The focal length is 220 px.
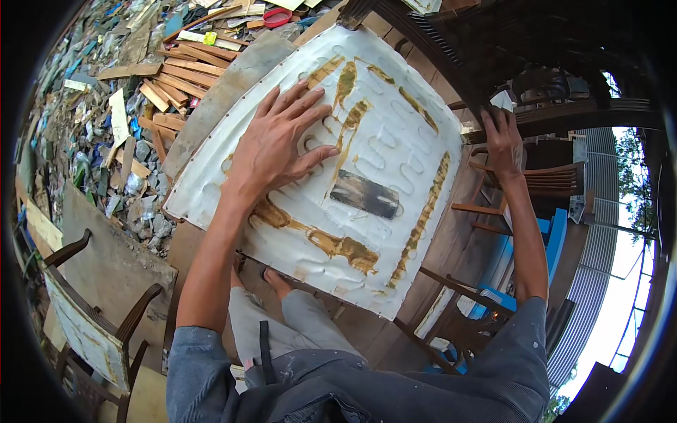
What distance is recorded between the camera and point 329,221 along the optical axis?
32.5 cm

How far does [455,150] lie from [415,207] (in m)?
0.181

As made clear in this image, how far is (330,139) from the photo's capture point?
310 mm

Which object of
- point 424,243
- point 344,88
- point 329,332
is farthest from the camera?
point 329,332

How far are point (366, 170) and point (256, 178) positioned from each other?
17.0 cm

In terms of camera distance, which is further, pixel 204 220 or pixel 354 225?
pixel 354 225

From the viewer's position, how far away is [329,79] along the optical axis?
30.4 centimetres

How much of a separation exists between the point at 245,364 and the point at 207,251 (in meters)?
0.400

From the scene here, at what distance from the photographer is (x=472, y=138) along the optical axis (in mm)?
430

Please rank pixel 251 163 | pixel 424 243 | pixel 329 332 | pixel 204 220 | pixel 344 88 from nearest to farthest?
pixel 251 163, pixel 204 220, pixel 344 88, pixel 424 243, pixel 329 332

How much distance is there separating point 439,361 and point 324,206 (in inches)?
45.23

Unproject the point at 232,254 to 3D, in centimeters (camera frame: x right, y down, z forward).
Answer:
(-14.0, 6.0, 24.3)

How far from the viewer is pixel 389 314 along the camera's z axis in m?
0.419

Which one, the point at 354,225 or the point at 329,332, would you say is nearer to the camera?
the point at 354,225

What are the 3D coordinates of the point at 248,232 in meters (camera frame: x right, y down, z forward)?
(-0.137, 0.036, 0.289)

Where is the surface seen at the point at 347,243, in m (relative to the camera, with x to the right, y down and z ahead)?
(0.005, 0.058, 0.344)

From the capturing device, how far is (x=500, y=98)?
118.1cm

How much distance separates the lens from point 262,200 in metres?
0.287

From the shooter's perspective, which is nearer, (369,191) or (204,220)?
(204,220)

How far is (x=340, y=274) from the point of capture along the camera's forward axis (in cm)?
35.4

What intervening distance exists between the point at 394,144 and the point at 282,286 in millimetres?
766

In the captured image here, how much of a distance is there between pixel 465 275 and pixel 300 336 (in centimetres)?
203.4

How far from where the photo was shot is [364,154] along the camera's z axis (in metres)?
0.333
